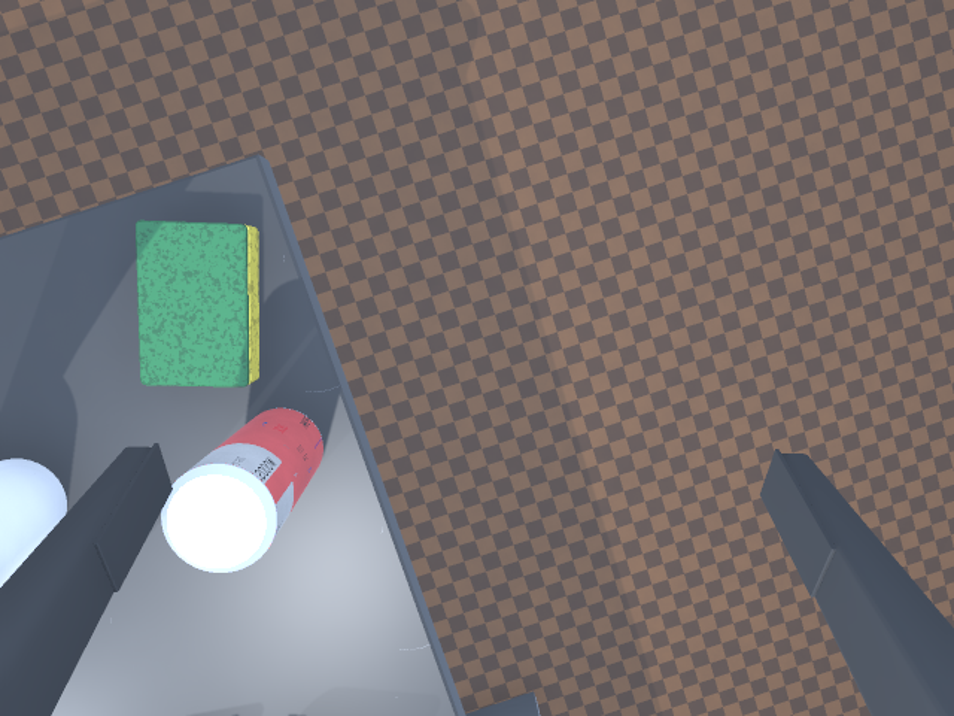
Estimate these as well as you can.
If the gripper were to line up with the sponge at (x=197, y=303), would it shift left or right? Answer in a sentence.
With respect to the fingers, the sponge at (x=197, y=303) is located on the left.
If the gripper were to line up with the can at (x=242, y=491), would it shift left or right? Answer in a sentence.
With respect to the fingers, the can at (x=242, y=491) is located on the left.
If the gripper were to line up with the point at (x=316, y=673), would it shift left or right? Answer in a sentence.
With respect to the fingers, the point at (x=316, y=673) is located on the left.
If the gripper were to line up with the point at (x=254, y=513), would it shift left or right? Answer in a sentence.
With respect to the fingers, the point at (x=254, y=513) is located on the left.
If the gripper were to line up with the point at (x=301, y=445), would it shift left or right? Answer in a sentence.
With respect to the fingers, the point at (x=301, y=445) is located on the left.
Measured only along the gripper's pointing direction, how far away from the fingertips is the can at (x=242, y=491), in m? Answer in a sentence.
Along where the gripper points, the separation between its tips and the can at (x=242, y=491) is 0.137 m.
